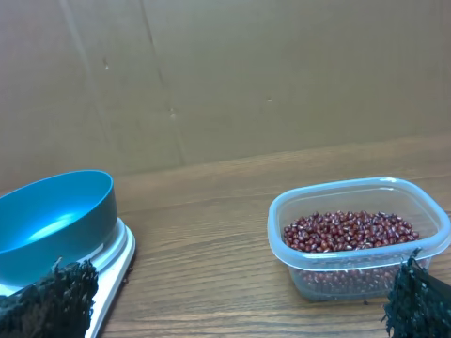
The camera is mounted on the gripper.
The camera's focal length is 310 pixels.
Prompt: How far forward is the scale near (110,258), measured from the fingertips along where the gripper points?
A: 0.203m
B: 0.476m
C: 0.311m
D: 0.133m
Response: A

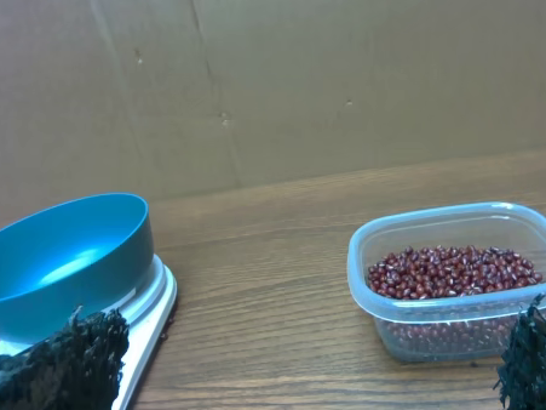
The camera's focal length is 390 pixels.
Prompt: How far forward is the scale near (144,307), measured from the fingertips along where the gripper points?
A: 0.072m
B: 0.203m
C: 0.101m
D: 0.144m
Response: B

